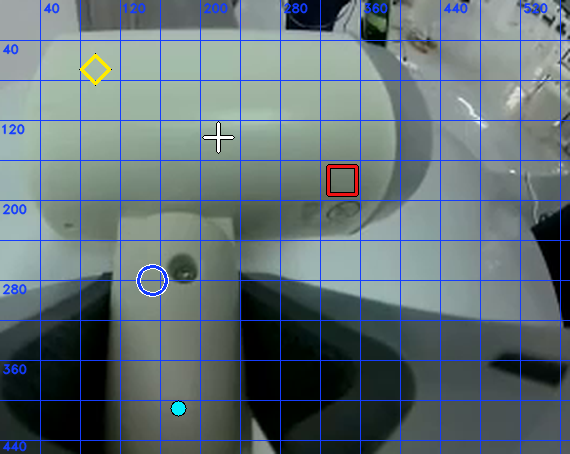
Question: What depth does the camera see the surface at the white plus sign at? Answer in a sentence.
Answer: The surface at the white plus sign has a depth from the camera of 6.4 cm.

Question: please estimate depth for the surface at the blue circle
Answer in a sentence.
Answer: The surface at the blue circle has a depth from the camera of 6.3 cm.

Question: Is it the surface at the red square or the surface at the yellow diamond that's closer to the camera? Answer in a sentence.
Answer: Comparing the surface at the red square and the surface at the yellow diamond, the smaller distance from the camera belongs to the surface at the yellow diamond.

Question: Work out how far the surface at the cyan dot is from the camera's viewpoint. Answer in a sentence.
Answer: By my estimate, the surface at the cyan dot is 6.4 cm from the camera.

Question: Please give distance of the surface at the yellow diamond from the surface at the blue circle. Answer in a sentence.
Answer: A string stretched from the surface at the yellow diamond to the surface at the blue circle would measure 4.7 cm.

